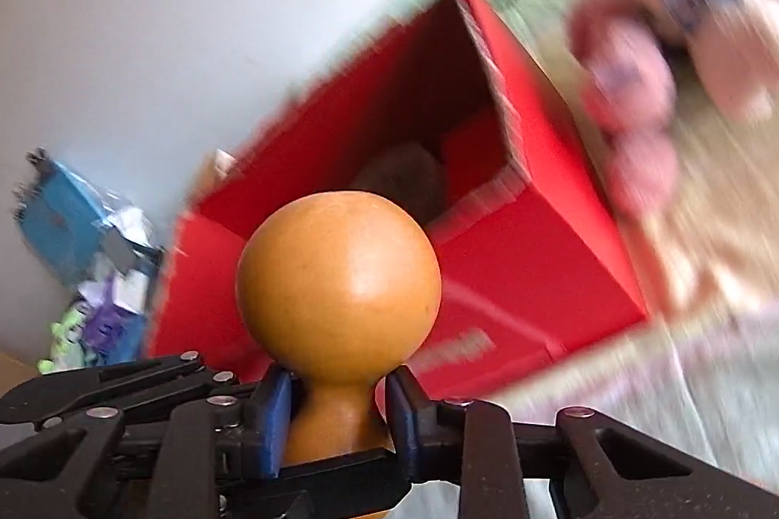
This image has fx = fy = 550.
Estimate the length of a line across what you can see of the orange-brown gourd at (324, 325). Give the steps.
Physical size ≈ 4.7 cm
Opposite edges: (254, 340), (440, 302)
Size in pixels = √((440 - 254)² + (340 - 302)²) = 190 px
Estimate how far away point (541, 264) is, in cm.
21.5
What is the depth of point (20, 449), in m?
0.072
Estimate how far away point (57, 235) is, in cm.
102.1
